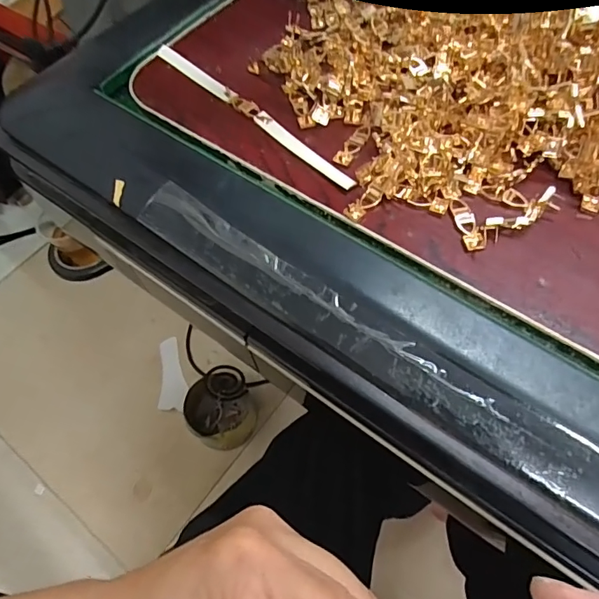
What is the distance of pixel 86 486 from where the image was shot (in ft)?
3.40

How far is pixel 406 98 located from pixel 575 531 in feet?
0.92

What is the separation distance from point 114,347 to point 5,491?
0.44 meters

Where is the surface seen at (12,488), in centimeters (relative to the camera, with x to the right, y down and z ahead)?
(-68.1, 44.7, 111.6)

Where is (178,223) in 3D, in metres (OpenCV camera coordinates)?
(-0.080, -0.050, 0.309)

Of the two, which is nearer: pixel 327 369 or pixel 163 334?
pixel 327 369

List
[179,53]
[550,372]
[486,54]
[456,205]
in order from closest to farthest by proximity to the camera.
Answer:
1. [550,372]
2. [456,205]
3. [486,54]
4. [179,53]

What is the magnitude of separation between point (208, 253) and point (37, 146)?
6.66 inches

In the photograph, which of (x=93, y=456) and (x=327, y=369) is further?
(x=93, y=456)

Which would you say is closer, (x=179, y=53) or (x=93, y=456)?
(x=179, y=53)

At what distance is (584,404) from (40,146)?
0.39 meters

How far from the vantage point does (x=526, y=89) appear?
0.30m

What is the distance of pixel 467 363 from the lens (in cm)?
25.0

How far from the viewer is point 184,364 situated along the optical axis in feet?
3.57

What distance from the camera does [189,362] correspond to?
1089 mm

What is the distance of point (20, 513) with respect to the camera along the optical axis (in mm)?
1101

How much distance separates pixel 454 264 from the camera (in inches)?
10.93

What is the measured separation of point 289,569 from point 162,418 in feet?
3.03

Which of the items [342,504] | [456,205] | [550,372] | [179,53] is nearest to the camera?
[550,372]

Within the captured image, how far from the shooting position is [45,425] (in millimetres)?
1060

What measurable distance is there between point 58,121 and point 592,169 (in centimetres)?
36.4

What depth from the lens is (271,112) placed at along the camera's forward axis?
0.35 meters

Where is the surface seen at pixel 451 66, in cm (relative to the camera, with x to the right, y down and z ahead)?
(10.7, -16.5, 33.3)
